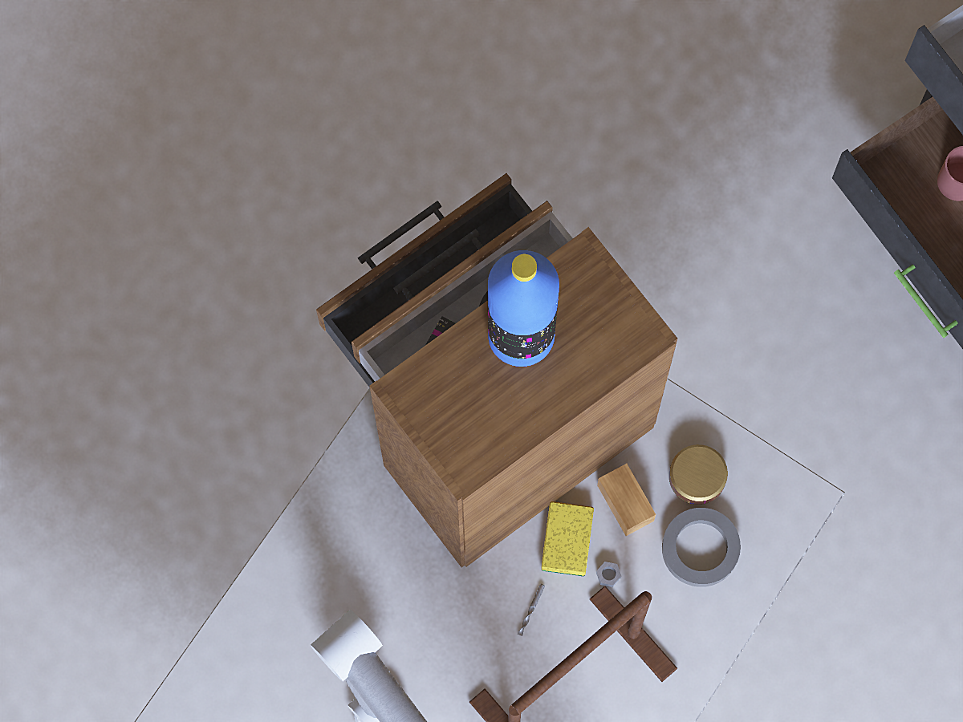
(1) What would you say the width of the can is, in m?
Solution: The span of the can from edge to edge is 0.08 metres.
(2) Confirm or deny: the sponge @ (x=567, y=538) is wider than 0.04 metres. Answer yes or no.
Solution: Yes.
(3) Which is farther out, the sponge @ (x=567, y=538) or the bottle?
Solution: Checking the sponge @ (x=567, y=538) against the bottle, the farther from the camera turns out to be the sponge.
